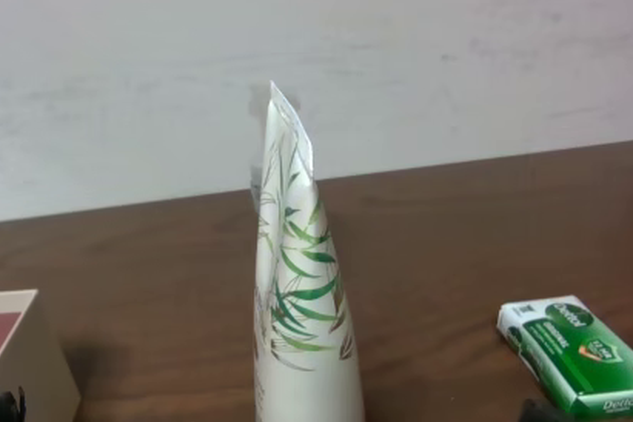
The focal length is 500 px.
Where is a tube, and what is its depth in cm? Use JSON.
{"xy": [307, 333], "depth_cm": 16.8}
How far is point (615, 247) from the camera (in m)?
0.430
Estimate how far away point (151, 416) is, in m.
0.319
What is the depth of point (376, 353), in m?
0.349
